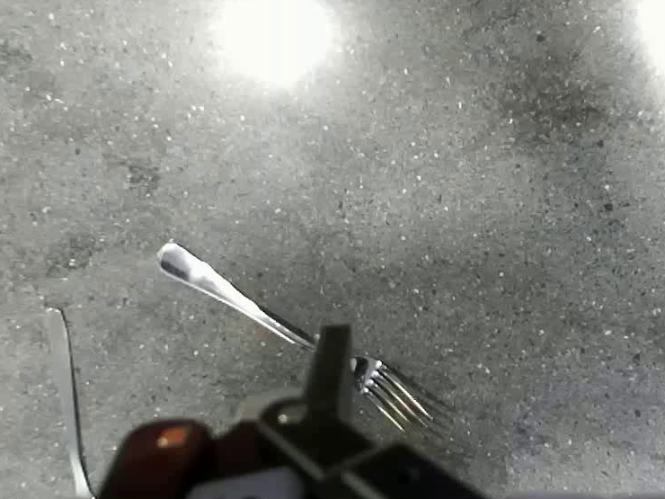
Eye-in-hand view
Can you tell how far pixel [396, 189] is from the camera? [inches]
15.0 inches.
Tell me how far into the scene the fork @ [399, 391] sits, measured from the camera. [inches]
15.7 inches.
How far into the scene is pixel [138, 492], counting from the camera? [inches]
3.8 inches.
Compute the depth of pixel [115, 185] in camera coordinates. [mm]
432 millimetres.
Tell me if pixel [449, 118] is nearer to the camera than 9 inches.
No.
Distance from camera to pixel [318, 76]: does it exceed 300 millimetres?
Yes.
